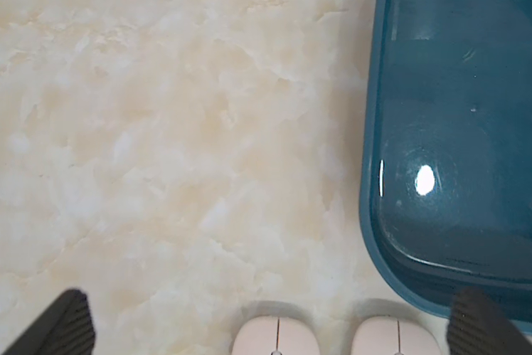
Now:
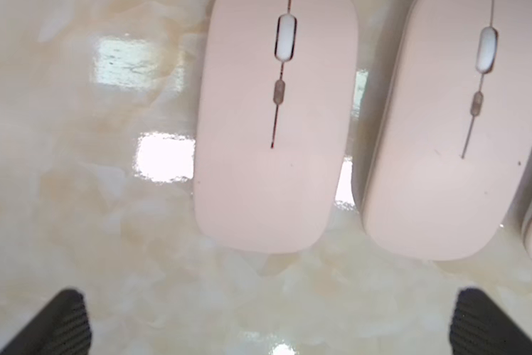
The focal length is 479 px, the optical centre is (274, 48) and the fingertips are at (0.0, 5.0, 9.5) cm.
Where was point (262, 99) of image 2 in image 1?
out of view
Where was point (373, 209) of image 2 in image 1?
out of view
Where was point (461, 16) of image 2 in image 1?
[381, 346]
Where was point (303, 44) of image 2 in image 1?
out of view
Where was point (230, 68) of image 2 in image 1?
out of view
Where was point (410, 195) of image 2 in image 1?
out of view
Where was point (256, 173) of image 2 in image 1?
out of view
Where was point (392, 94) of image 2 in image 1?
out of view
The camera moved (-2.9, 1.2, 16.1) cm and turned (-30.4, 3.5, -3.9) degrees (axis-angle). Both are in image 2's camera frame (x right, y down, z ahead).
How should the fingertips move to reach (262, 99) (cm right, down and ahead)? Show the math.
Match in image 1: out of view, so can't triangulate
Estimated depth ≈ 16.8 cm
Right of the camera = (x − centre x) × depth / focal length = (262 − 274) × 16.8 / 479 = -0.4 cm
Down from the camera = (y − centre y) × depth / focal length = (99 − 48) × 16.8 / 479 = 1.8 cm
Offset = (right, down, depth) − fingertips = (-0.4, 1.8, 16.8) − (0.0, 5.0, 9.5) = (-0.4, -3.2, 7.3) cm
Would closing now pinch that exact spot? no
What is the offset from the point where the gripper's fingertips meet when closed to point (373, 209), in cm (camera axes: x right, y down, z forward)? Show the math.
Match in image 1: out of view, so can't triangulate
Estimated depth ≈ 18.6 cm
Right of the camera ≈ 3.8 cm
Down from the camera ≈ 5.9 cm
Offset = (right, down, depth) − fingertips = (3.8, 5.9, 18.6) − (0.0, 5.0, 9.5) = (3.8, 0.9, 9.1) cm
Would closing now pinch that exact spot? no
